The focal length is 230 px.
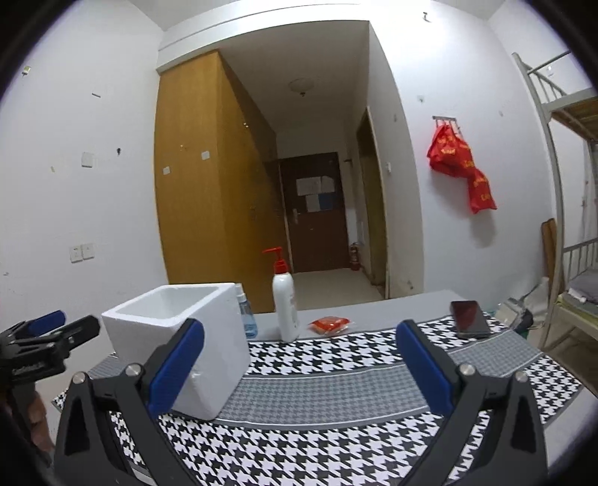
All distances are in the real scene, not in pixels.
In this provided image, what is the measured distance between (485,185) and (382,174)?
1019mm

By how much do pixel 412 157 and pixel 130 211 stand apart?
1.880 meters

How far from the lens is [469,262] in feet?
4.104

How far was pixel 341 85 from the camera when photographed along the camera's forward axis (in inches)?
86.79

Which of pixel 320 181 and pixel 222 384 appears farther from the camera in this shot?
pixel 320 181

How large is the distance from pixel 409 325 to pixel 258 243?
2.218 metres

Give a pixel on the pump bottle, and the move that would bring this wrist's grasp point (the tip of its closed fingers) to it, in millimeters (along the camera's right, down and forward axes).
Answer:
[285,306], offset (-29, 68, 322)

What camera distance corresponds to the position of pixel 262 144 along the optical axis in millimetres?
2742

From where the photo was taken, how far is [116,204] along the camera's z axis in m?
1.082

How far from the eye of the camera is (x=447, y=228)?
4.059 feet

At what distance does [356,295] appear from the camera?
105.68 inches

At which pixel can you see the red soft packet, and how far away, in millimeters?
(331, 323), 477 millimeters

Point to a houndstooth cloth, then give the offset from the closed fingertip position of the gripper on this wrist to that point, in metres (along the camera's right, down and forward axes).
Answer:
[336,429], offset (0.045, 0.183, 0.093)

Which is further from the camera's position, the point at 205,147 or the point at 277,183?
the point at 277,183

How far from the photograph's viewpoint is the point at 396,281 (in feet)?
6.324

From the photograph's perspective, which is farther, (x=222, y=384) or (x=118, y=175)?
(x=118, y=175)

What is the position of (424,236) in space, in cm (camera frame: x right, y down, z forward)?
(77.1, -11.4, 126.8)

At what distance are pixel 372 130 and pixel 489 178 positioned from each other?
1200 millimetres

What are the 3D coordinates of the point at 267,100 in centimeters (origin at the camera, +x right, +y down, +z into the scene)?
(-42.2, -200.5, 247.3)

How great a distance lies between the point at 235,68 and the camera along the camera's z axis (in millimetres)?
1650
